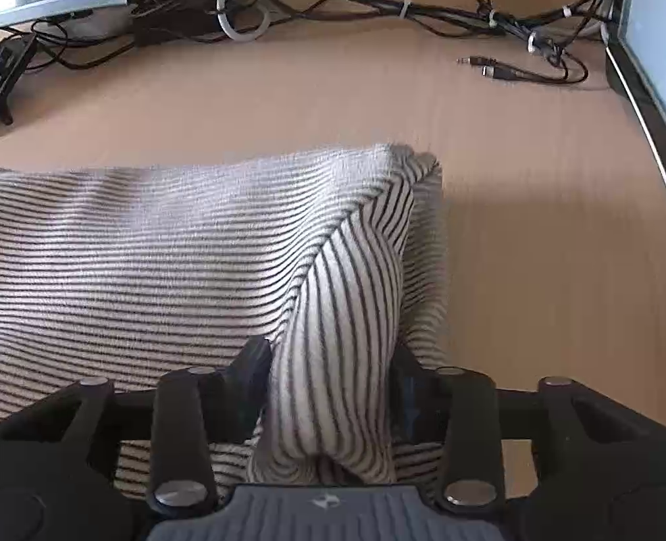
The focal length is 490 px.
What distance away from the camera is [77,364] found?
14.6 cm

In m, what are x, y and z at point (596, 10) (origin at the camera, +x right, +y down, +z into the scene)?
(0.231, -0.220, 0.342)

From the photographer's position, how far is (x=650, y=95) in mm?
257

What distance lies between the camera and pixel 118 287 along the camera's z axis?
6.52 inches

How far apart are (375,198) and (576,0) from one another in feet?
1.187

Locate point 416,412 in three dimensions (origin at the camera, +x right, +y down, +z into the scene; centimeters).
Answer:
(1.6, 2.8, 9.2)

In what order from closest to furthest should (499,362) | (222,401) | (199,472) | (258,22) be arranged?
(199,472) → (222,401) → (499,362) → (258,22)

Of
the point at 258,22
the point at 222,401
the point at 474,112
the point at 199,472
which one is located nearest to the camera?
the point at 199,472

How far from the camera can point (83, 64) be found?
1.424 feet

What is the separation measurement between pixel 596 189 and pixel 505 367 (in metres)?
0.134

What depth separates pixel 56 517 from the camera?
0.049 meters

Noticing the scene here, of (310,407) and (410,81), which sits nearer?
(310,407)

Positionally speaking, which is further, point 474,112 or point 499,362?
point 474,112

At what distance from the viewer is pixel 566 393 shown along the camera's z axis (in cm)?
8.4

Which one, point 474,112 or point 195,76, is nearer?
point 474,112

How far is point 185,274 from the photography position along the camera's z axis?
166 mm

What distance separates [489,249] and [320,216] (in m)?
0.099

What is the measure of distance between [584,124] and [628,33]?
10.6cm

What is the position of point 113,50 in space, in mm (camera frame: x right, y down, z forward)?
(-236, -231, 454)

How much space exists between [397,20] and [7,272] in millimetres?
404

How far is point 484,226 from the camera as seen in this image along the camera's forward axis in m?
0.237

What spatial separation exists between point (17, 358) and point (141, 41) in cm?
42.1

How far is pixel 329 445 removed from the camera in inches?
4.16
